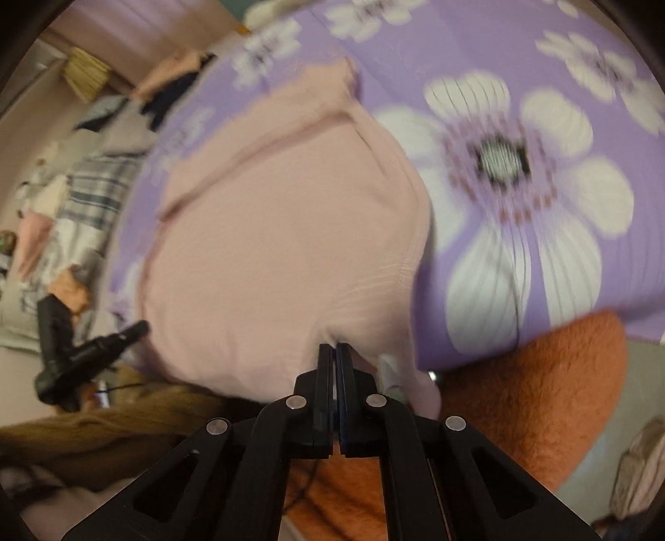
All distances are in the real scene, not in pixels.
(1) Q: distance between the point at [493, 416] and the point at [324, 143]?
Solution: roughly 0.251 m
(2) Does the camera see the point at [304, 264] at a greater distance than the point at [351, 399]? (Y/N)
Solution: Y
(3) Estimate the camera's range to the point at [428, 94].
Solution: roughly 0.185 m
(4) The point at [324, 143] — depth?
Solution: roughly 0.216 m
